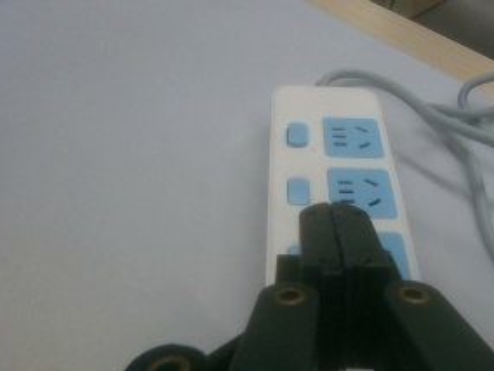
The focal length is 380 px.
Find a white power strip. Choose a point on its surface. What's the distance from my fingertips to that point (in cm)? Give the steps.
Where the fingertips would meet: at (326, 231), depth ≈ 11.2 cm
White power strip: at (331, 166), depth ≈ 21.0 cm
Forward = object depth - fingertip depth = 21.0 - 11.2 = 9.8 cm
Right of the fingertips ≈ 1.0 cm
Down from the fingertips ≈ -3.0 cm
Distance = √(forward² + right² + down²) = √(9.8² + 1.0² + (-3.0)²) = 10.3 cm
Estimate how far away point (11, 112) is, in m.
0.262
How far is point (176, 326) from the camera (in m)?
0.182
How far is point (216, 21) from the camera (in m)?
0.352
